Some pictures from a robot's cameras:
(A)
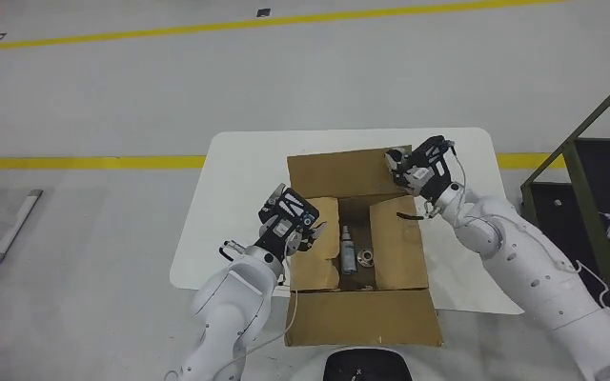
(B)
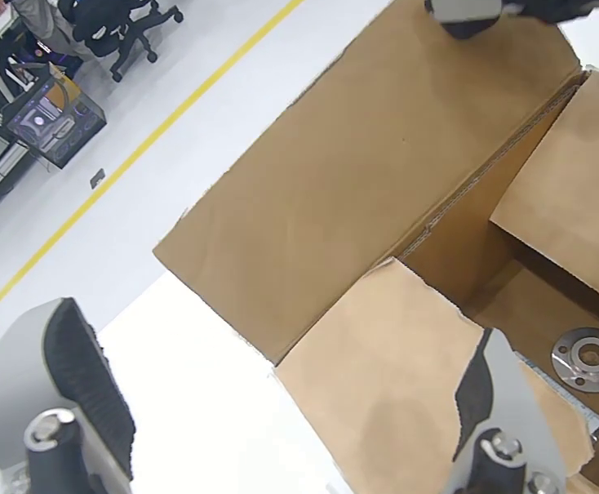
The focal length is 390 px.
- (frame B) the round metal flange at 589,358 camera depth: 12.0 in.
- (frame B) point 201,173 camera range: 72.7 in.
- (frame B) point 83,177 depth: 95.2 in.
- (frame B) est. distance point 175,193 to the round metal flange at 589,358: 70.8 in.
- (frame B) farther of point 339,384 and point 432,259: Point 432,259.
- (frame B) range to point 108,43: 107.9 in.
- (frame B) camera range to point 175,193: 73.6 in.
